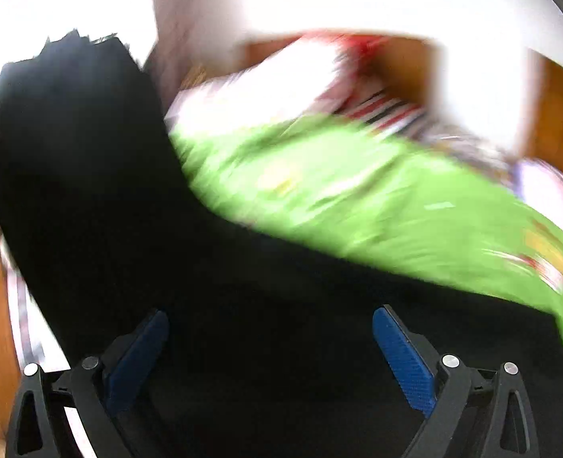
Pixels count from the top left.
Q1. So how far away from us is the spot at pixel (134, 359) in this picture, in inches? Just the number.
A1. 2.7

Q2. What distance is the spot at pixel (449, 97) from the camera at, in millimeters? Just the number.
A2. 1014

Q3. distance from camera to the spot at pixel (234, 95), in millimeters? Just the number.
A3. 1296

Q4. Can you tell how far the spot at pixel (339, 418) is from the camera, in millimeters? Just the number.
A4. 119

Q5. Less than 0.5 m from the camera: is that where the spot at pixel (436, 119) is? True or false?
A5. False

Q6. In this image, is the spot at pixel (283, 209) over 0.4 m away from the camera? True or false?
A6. False

